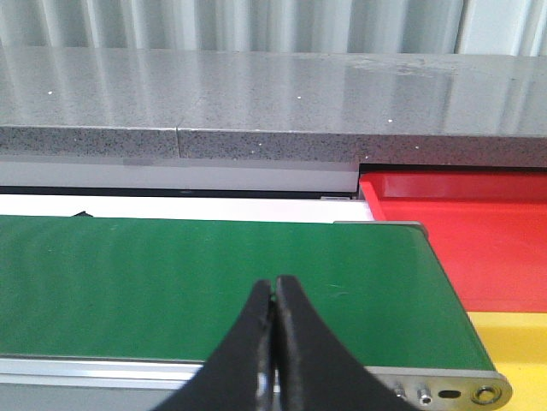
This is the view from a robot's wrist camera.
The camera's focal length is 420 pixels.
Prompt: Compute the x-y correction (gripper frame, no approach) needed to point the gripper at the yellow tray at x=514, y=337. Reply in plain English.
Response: Just 6.9 in right and 5.4 in down.

